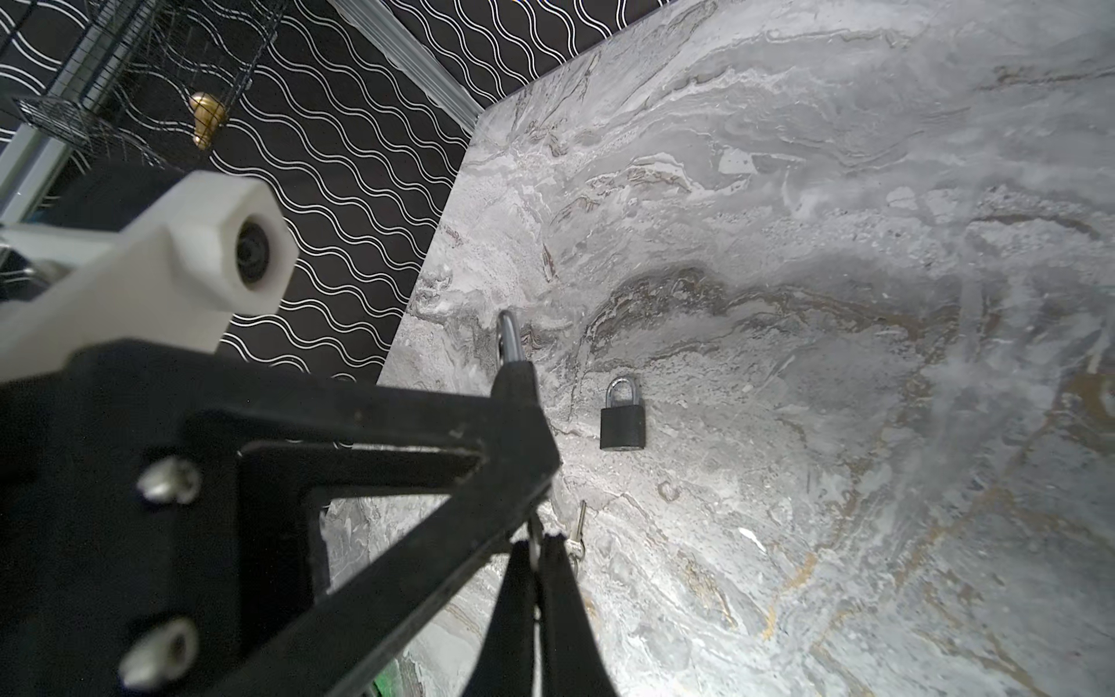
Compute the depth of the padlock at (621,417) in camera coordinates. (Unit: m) About 0.276 meters.
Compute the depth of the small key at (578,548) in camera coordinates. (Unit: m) About 0.273 meters.
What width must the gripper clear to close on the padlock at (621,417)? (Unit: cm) About 3.2 centimeters.
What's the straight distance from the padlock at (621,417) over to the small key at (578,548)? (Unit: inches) About 3.6 inches.
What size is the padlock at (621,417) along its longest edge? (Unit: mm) About 55 millimeters.
